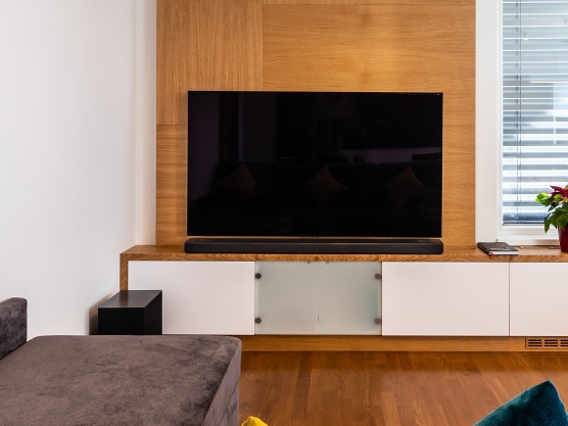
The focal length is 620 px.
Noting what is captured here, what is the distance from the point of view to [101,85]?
327cm

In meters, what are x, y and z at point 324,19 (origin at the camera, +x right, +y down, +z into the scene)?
(0.25, -1.20, 3.70)

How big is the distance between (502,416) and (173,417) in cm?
103

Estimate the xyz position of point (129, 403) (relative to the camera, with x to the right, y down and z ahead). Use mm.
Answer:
(-408, 501, 1778)

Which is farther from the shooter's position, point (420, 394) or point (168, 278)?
point (168, 278)

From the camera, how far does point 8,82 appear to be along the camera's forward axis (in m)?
2.33

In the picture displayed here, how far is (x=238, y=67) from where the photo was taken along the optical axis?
149 inches

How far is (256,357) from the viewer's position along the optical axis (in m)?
3.61

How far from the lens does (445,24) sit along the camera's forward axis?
3.65 m

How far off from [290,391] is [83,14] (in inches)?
81.4

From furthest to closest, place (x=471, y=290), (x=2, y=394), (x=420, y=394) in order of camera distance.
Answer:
1. (x=471, y=290)
2. (x=420, y=394)
3. (x=2, y=394)

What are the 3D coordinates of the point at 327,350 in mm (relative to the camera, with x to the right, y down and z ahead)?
(262, 782, 3669)

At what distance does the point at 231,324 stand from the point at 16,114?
1.75 m

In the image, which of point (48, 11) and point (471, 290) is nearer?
point (48, 11)

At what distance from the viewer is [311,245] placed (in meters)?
3.62

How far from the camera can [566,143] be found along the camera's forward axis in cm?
382

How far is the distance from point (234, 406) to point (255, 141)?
1.84 m

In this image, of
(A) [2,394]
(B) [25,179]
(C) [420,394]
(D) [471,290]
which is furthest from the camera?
(D) [471,290]

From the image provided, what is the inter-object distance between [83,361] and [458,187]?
8.08ft

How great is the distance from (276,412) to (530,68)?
2.60 m

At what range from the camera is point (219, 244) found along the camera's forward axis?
3686 mm

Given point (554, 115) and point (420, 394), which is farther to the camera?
point (554, 115)

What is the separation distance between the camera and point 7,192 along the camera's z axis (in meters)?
2.37
